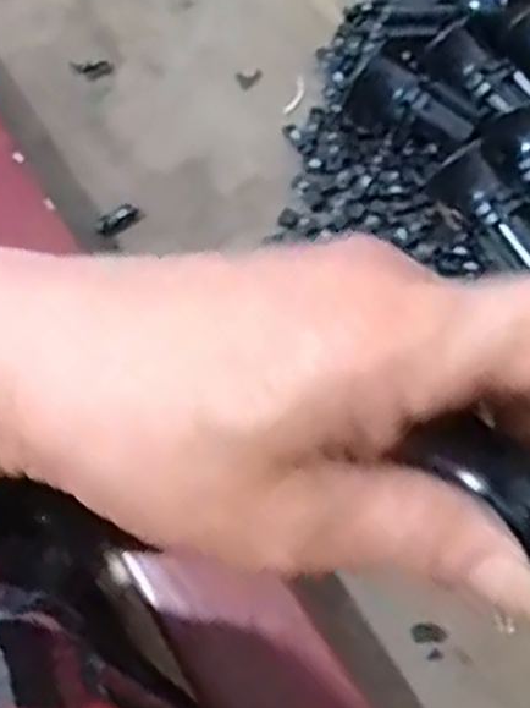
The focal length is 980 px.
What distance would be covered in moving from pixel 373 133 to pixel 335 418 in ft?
0.675

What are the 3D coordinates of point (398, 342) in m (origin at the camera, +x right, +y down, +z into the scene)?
(0.024, -0.002, 0.176)

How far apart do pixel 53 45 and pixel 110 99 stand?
3.5cm

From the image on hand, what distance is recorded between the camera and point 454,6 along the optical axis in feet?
1.171

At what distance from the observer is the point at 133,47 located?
0.391 m

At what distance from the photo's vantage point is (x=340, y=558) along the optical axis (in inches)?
7.74

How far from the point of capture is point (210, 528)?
0.190m

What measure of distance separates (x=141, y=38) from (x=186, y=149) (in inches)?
2.40

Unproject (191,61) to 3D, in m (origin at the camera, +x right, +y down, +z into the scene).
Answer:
(-0.030, -0.118, 0.386)

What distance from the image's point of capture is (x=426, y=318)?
0.589ft

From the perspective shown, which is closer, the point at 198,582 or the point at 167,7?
the point at 198,582

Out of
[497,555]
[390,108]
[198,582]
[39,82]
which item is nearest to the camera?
[497,555]

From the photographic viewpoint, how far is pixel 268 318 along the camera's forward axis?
18.9 centimetres

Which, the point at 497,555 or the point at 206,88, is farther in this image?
the point at 206,88

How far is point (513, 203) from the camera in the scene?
32.6 centimetres

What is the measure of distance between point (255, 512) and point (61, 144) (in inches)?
8.93

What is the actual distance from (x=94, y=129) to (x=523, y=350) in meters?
0.244

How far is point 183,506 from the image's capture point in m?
0.189

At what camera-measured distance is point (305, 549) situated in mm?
193

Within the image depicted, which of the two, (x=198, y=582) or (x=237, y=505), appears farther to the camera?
(x=198, y=582)

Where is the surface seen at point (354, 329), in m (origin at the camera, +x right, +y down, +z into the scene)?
(0.016, -0.005, 0.179)

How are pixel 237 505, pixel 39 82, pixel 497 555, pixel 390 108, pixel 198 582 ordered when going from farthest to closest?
1. pixel 39 82
2. pixel 390 108
3. pixel 198 582
4. pixel 497 555
5. pixel 237 505
